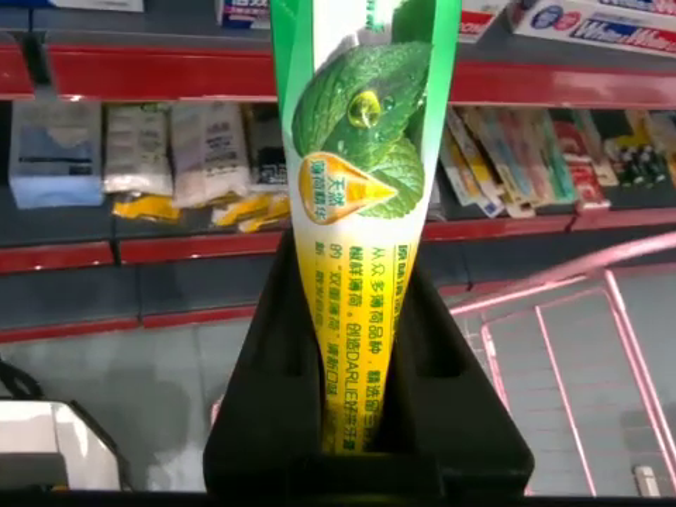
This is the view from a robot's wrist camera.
- Can you tell me which is farther away, the point at 621,407 or the point at 175,335?
= point at 621,407
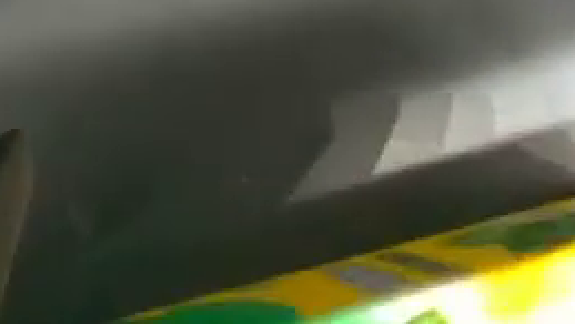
- Can you tell me which is farther away, the point at 52,320 or the point at 569,123?
= point at 569,123
